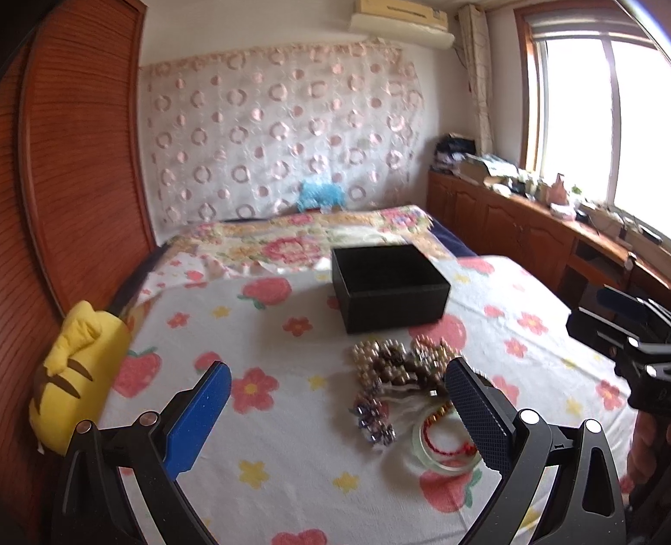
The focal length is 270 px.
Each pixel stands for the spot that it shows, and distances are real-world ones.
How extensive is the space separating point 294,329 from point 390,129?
2.112 m

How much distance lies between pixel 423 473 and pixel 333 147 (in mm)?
2178

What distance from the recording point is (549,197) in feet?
4.023

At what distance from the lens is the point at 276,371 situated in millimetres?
259

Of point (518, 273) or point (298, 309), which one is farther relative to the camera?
point (518, 273)

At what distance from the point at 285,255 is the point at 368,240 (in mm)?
408

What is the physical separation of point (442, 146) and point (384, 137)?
1.717 ft

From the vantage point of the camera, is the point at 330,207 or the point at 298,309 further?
the point at 330,207

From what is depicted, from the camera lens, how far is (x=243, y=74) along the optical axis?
5.018ft

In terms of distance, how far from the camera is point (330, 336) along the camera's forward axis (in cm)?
30.5

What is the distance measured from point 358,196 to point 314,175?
40.8 centimetres

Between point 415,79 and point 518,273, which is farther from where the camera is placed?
point 415,79

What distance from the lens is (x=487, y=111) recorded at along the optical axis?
5.333 ft

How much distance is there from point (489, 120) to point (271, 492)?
2468mm

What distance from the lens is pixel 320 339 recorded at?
30.2 centimetres

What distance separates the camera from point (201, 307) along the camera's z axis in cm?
35.4

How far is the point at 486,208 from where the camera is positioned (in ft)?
5.150

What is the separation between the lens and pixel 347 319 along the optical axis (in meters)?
0.294

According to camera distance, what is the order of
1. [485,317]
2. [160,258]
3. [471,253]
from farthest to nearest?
[471,253] > [160,258] > [485,317]

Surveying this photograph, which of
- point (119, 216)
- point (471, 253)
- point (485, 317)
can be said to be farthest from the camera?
point (471, 253)

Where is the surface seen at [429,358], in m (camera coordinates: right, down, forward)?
(0.101, 0.092, 0.261)

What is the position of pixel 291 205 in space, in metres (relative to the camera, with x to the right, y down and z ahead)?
(-0.364, -0.563, 2.149)

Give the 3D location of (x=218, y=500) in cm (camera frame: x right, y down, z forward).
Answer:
(-9.2, 17.4, 13.3)
